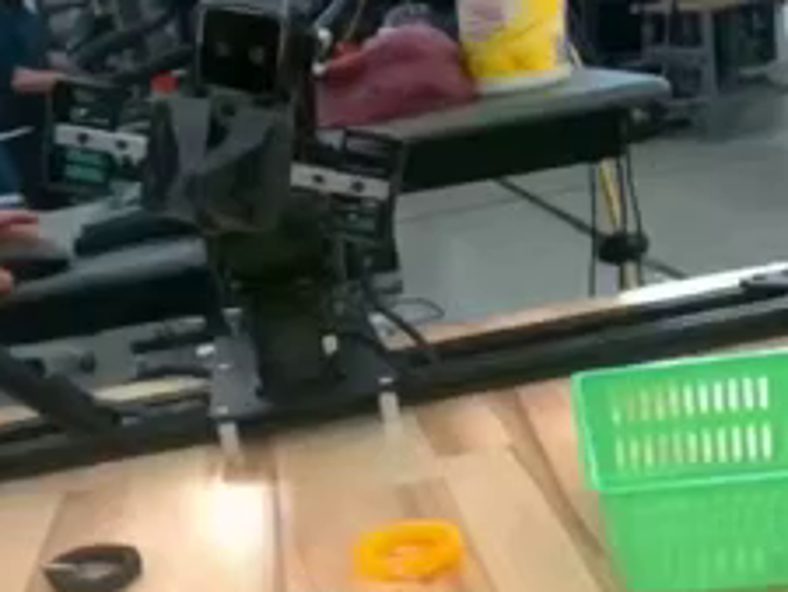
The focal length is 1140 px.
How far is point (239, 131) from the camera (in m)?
0.550
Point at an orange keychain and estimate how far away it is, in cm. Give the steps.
Pixel: (408, 551)
Edges: (355, 551), (460, 551)
Size in the image = 460 − 355 = 105 px
Actual size ≈ 5.2 cm
Depth = focal length × actual size / size in the image = 1140 × 5.2 / 105 = 56.5 cm
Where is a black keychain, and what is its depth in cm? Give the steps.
Pixel: (96, 569)
Edges: (45, 580), (142, 564)
Size in the image = √((142 − 45)² + (580 − 564)²) = 98 px
Actual size ≈ 5.1 cm
Depth = focal length × actual size / size in the image = 1140 × 5.1 / 98 = 59.3 cm
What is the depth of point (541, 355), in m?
0.763
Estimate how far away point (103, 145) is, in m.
0.586
